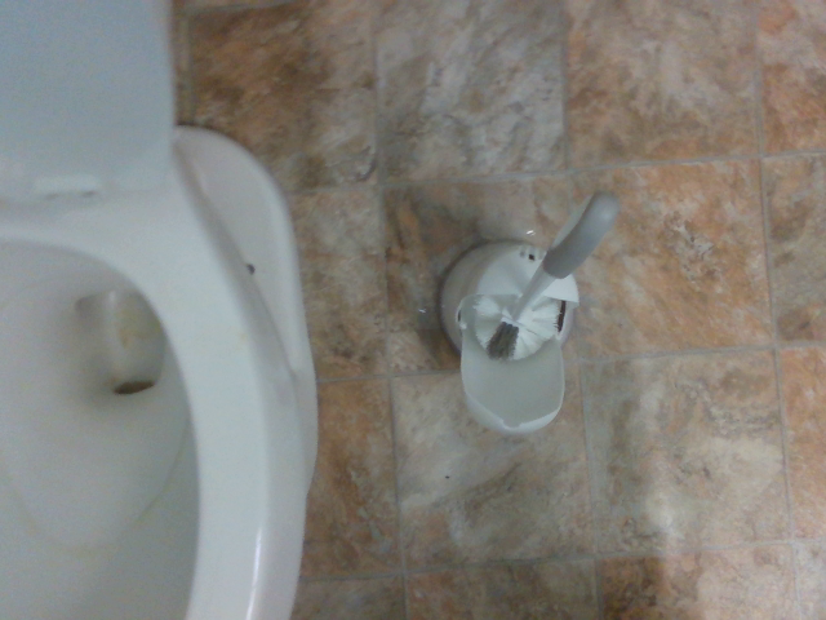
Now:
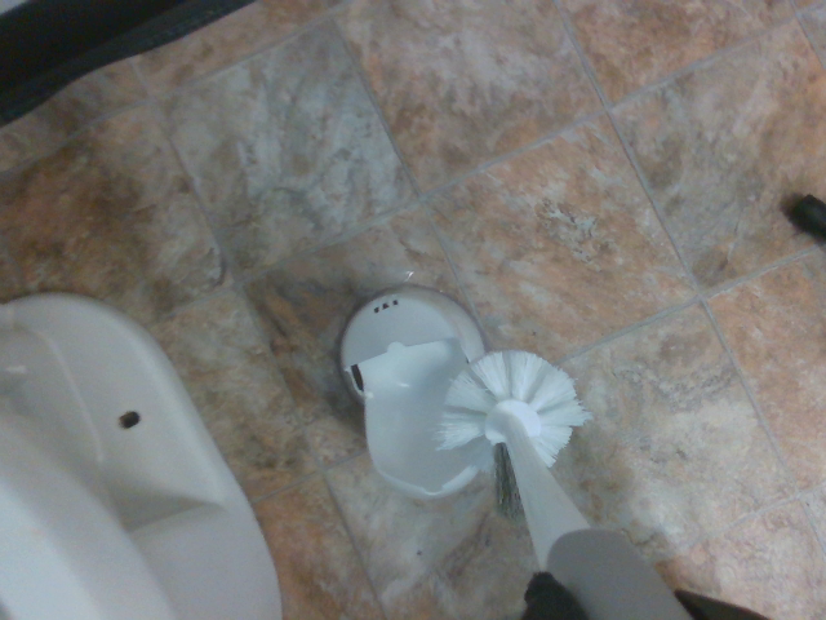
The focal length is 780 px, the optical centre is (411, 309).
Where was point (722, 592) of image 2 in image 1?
[697, 601]
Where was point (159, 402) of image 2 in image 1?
[279, 264]
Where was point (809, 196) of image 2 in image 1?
out of view
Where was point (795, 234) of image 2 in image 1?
out of view
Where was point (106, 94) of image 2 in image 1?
out of view
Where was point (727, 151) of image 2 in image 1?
out of view
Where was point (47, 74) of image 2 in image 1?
out of view
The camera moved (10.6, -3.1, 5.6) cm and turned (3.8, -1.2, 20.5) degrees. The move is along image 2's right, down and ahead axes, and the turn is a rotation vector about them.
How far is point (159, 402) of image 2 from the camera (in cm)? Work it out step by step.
Match in image 1: (279, 264)
Lens distortion: small
Corrected for the turn = (279, 264) rotated by (-3.8, 1.2, -20.5) degrees = (297, 361)
Parallax in x = 297 - 159 = 138 px
Pixels from centre = 297 - 411 = -114 px
Depth = (focal length * move right - pixels from centre * move ahead) / parallax = (780 * 10.6 - (-114) * 5.6) / 138 = (8268 - (-638.4)) / 138 = 8906.4 / 138 = 64.5 cm
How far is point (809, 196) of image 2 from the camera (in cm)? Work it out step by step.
Match in image 1: out of view, so can't triangulate
Estimated depth ≈ 67.9 cm
